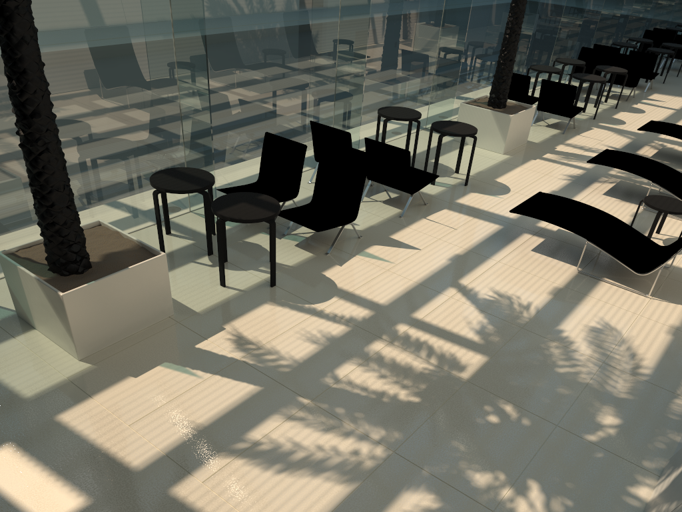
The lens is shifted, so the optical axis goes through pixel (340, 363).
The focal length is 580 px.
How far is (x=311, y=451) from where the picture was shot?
4.27 meters

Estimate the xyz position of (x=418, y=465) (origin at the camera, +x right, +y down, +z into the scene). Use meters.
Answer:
(0.57, 0.73, 4.24)

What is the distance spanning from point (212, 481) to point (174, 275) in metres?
2.89

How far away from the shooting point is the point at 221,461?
413cm

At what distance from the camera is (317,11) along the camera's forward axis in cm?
763

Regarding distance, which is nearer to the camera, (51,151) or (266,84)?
(51,151)

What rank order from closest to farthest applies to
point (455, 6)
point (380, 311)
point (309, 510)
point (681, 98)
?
point (309, 510)
point (380, 311)
point (455, 6)
point (681, 98)

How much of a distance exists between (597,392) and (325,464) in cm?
254

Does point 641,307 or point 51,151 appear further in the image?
point 641,307

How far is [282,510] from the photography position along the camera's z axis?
12.6 ft

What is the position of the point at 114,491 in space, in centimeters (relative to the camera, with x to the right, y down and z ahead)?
(-151, 85, 386)

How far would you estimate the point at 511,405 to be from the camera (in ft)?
15.9

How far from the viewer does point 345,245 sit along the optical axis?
22.8 feet

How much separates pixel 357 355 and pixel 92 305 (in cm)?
228

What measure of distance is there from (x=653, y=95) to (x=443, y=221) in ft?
35.7

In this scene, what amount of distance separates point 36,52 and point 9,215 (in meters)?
2.20

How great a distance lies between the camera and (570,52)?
45.9 ft

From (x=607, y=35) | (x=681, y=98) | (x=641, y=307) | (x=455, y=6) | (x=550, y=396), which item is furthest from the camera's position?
(x=607, y=35)

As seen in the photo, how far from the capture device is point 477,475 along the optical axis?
4.20m

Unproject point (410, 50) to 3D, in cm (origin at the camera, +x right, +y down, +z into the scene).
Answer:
(115, -519, 961)

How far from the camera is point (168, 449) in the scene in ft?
13.8

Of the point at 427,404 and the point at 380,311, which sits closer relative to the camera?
the point at 427,404

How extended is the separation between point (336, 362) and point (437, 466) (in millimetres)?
1395
